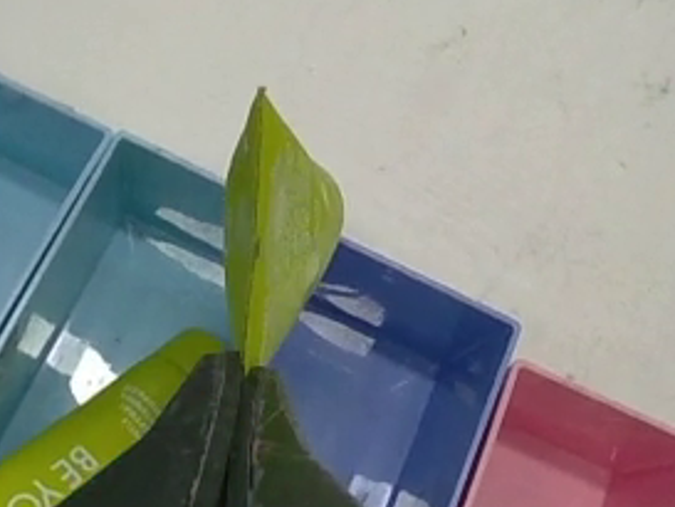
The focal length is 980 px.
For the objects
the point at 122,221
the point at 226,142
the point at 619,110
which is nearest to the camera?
the point at 122,221

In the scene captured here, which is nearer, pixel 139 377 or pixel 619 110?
pixel 139 377

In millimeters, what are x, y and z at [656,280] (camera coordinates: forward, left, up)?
(422, -135, -12)

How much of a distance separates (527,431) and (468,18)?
0.187m

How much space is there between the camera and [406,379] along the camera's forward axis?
1.233 feet

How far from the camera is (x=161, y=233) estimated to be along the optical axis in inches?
14.68

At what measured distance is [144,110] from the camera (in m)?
0.399

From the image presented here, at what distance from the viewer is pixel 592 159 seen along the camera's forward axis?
43.4 centimetres

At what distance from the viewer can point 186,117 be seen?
0.402m

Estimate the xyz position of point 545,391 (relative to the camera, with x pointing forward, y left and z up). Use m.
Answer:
(0.332, -0.069, -0.047)

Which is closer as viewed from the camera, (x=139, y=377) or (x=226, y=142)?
(x=139, y=377)

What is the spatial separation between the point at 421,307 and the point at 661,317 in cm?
13.2

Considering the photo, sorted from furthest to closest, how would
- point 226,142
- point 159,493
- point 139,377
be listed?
1. point 226,142
2. point 139,377
3. point 159,493

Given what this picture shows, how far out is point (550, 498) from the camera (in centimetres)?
37.8

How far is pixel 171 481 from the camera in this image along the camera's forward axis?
0.094 metres

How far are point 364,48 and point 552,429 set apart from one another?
7.11 inches

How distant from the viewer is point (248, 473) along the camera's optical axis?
96mm

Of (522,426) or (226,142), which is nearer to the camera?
(522,426)

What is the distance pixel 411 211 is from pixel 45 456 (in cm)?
18.7

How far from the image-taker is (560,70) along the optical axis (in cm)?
44.5

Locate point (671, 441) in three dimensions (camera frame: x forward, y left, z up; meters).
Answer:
(0.326, -0.110, -0.062)

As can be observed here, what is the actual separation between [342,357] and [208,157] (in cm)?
9.9

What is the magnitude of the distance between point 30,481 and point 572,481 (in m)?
0.208
